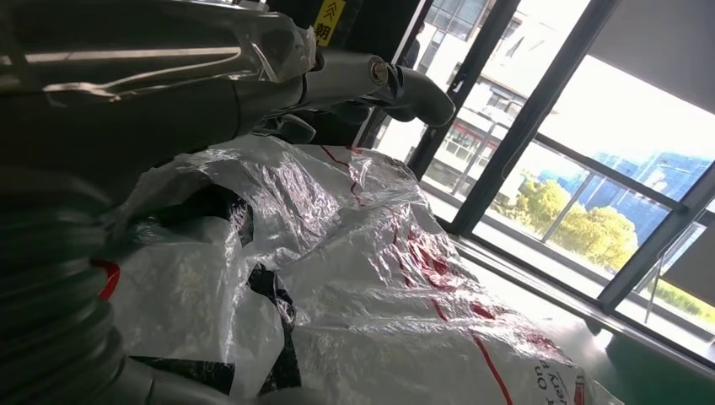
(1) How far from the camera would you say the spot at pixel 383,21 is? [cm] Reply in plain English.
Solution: The distance from the camera to the spot at pixel 383,21 is 36 cm.
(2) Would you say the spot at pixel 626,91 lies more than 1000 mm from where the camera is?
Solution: Yes.
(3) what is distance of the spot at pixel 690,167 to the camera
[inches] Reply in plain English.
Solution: From the viewpoint of this photo, the spot at pixel 690,167 is 95 in away.
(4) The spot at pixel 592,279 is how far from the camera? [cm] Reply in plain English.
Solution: The estimated depth of the spot at pixel 592,279 from the camera is 269 cm.
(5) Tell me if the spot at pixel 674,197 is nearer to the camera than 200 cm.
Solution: No.
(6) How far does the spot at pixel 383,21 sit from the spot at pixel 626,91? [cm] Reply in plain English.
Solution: The actual distance between the spot at pixel 626,91 and the spot at pixel 383,21 is close to 279 cm.
